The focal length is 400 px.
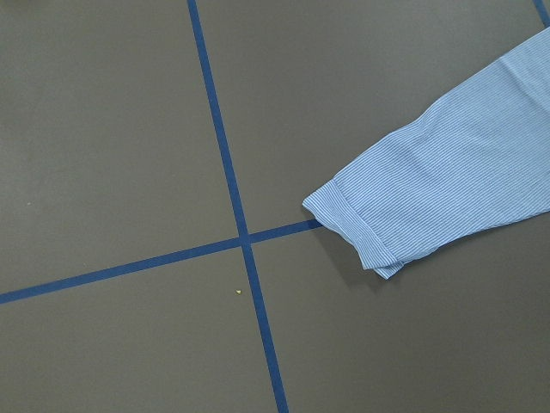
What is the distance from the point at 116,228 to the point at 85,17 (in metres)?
0.264

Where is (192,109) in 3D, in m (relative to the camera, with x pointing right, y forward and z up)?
(-0.093, 0.451, 0.112)

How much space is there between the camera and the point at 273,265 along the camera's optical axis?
0.412 metres

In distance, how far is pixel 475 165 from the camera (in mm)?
428

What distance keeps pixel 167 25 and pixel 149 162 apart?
0.171 meters

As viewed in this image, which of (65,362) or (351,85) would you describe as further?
(351,85)

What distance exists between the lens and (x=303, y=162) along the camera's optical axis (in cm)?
43.6

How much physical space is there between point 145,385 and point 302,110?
0.328 metres

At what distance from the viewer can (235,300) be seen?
40.5 centimetres

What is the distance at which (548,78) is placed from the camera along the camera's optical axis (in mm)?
448

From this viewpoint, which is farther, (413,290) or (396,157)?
(396,157)

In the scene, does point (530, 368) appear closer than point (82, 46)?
Yes

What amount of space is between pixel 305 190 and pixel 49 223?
0.905 ft

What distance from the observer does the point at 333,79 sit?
455mm

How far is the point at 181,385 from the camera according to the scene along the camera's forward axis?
0.389 meters

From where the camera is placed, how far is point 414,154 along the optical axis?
431 mm

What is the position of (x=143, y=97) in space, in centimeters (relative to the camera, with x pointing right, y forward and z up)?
(-15.1, 45.5, 12.7)

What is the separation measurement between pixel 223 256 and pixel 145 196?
0.107 metres

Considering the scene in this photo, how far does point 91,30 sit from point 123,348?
36.7cm

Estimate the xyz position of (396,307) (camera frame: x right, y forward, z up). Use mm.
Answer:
(121, 401, -99)

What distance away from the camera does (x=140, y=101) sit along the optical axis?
1.491 ft

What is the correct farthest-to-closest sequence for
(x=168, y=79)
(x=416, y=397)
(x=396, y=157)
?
(x=168, y=79)
(x=396, y=157)
(x=416, y=397)

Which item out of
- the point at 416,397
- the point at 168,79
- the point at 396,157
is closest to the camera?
the point at 416,397
